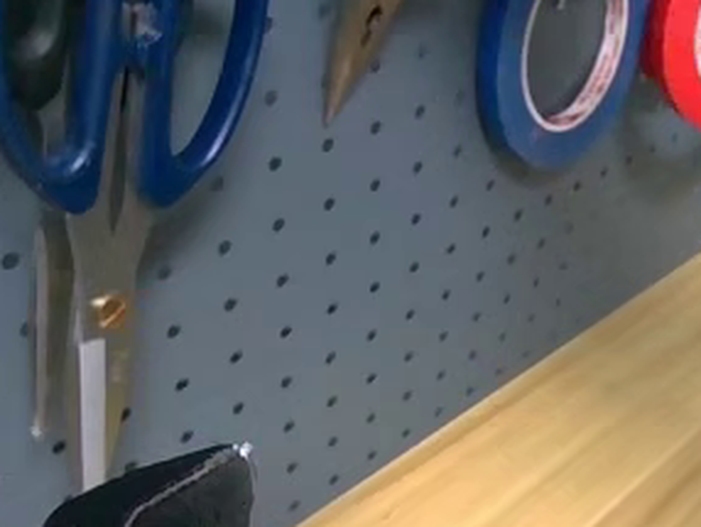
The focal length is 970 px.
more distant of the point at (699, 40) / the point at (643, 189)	point at (643, 189)
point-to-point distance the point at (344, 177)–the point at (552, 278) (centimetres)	18.5
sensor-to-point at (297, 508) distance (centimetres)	42.4
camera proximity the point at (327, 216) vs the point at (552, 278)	point at (327, 216)
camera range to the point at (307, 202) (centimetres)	36.3
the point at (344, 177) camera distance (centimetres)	37.2
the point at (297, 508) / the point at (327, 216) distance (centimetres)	13.5
